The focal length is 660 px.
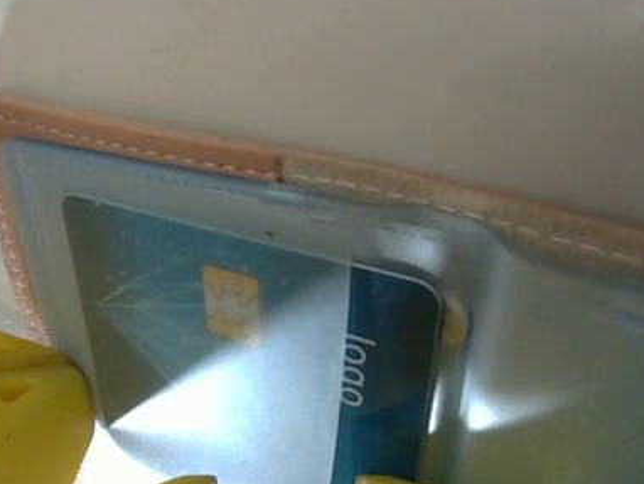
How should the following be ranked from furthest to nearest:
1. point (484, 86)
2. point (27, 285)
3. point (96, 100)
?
point (27, 285)
point (96, 100)
point (484, 86)

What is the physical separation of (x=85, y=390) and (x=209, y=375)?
0.032 metres

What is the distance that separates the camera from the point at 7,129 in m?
0.105

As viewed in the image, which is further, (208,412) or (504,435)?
(208,412)

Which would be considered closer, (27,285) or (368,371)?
(368,371)

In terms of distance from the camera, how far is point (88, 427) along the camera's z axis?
0.366 ft

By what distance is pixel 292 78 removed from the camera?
78 millimetres

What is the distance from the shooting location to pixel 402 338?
7.7cm

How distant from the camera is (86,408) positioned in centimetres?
11.2

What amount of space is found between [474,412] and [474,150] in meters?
0.031

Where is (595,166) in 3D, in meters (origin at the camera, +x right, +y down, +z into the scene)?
(0.026, -0.007, 0.066)

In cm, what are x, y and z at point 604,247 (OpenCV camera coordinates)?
(2.8, 0.1, 6.8)

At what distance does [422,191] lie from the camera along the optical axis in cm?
7.5

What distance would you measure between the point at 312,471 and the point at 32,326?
69 mm

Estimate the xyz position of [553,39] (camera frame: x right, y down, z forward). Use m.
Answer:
(0.021, -0.019, 0.063)

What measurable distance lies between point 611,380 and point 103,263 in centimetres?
6.9

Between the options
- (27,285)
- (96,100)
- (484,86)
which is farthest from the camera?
(27,285)

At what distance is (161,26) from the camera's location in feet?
0.275

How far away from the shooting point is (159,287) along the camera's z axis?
0.303 feet

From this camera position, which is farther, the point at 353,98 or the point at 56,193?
the point at 56,193

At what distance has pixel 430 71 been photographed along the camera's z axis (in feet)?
0.229

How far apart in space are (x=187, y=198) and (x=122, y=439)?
0.056 m
